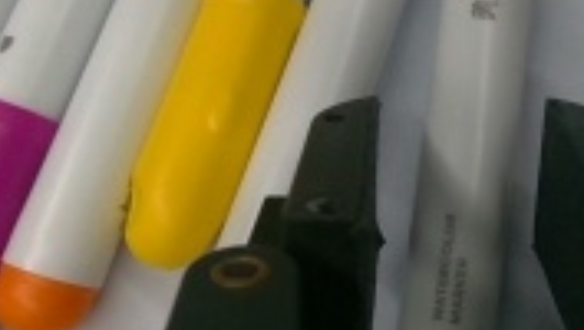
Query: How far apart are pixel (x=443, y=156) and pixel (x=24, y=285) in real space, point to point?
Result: 6.6 cm
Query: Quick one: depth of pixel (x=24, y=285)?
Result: 11.5 cm
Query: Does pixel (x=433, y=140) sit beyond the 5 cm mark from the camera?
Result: yes
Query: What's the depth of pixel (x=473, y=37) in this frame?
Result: 10.9 cm
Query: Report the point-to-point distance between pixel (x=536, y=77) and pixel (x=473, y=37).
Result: 1.6 cm
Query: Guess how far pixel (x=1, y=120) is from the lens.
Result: 11.9 cm
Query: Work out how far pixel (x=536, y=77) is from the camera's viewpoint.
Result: 11.7 cm
